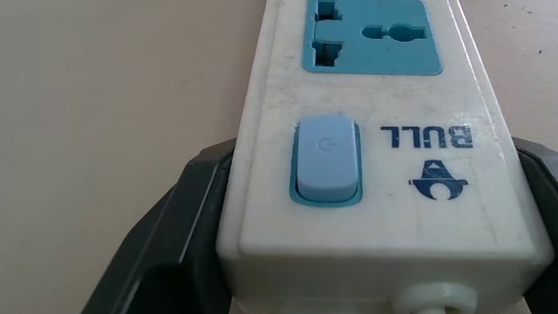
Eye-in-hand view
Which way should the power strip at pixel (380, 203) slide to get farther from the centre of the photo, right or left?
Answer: right
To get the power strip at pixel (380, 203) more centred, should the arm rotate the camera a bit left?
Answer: no
